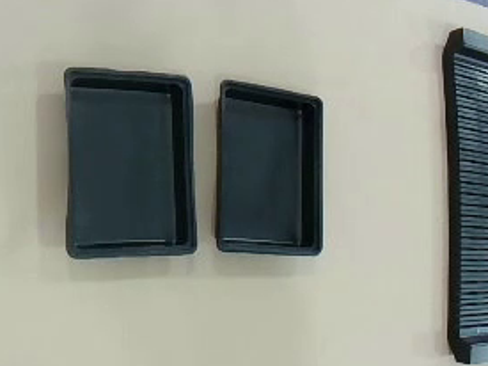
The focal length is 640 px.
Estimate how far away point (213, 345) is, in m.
0.712
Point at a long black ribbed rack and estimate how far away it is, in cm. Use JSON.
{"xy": [485, 70], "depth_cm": 85.7}
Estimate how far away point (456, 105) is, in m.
0.836
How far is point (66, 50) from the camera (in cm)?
63.3
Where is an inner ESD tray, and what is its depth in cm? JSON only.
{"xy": [130, 118], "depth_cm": 66.3}
